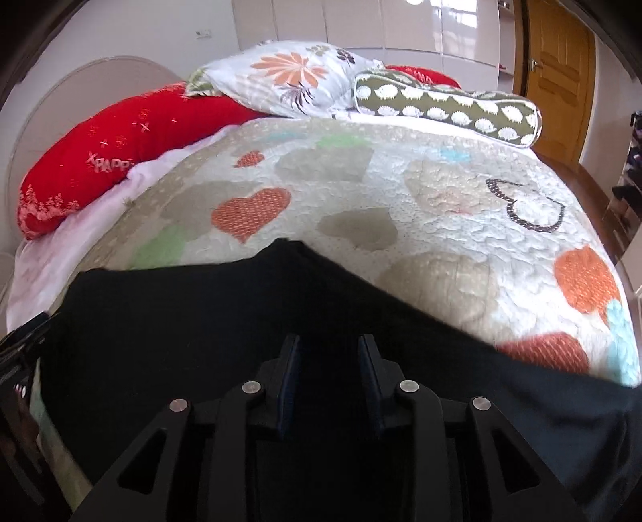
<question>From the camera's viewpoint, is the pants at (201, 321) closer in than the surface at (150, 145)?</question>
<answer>Yes</answer>
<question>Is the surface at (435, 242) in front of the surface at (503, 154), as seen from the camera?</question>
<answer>Yes</answer>
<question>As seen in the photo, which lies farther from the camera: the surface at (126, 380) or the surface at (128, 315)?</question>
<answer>The surface at (128, 315)</answer>
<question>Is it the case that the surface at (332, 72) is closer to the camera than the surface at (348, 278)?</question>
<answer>No</answer>
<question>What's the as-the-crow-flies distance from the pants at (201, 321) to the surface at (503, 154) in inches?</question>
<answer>18.7 in</answer>
